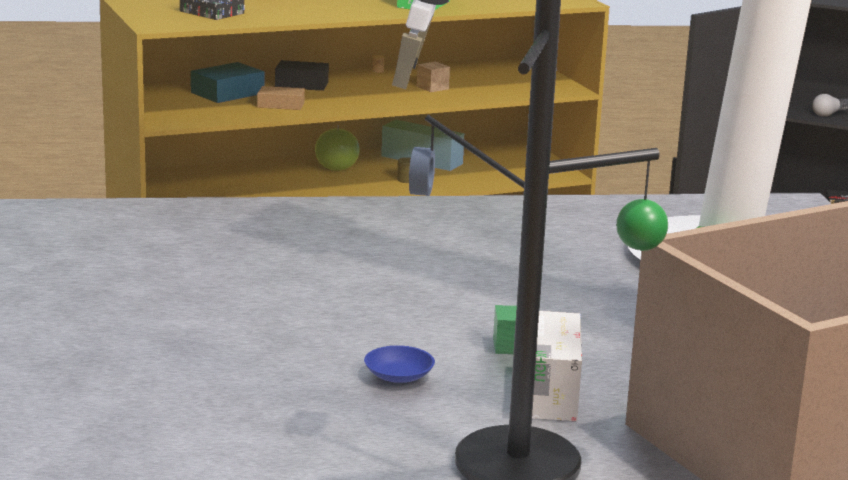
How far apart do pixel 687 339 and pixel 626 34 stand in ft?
15.436

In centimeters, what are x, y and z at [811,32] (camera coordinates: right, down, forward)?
(85.1, -45.6, 356.6)

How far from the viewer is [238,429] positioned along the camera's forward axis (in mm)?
1741

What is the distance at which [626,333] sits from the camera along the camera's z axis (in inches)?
79.26

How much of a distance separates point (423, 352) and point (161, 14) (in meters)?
1.096

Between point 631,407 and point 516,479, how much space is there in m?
0.199

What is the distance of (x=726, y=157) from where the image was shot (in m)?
1.895

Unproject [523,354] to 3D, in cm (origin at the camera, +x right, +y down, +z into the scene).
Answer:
(10.0, 11.5, 163.4)

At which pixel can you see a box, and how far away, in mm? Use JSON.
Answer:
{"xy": [558, 367], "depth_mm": 1765}

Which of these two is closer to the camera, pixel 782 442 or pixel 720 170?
pixel 782 442

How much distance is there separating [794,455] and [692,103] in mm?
1836

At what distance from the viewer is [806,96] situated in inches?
142.35

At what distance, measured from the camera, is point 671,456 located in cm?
171.8

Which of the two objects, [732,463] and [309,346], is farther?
[309,346]

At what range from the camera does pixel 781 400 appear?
154.7cm

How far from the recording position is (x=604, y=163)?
1.591 m

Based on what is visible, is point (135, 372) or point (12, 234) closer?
point (135, 372)

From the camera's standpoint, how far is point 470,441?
5.598 ft

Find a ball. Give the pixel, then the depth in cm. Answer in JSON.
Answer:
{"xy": [642, 224], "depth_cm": 161.3}
